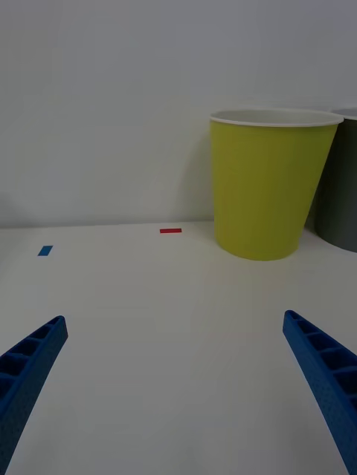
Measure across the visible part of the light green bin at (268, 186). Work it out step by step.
Real span: about 27.0 cm
Edge pixels: (276, 110), (276, 259)
Span in pixels = 259 - 110 = 149 px
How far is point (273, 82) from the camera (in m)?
0.541
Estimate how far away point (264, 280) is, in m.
0.449
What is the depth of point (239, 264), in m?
0.490
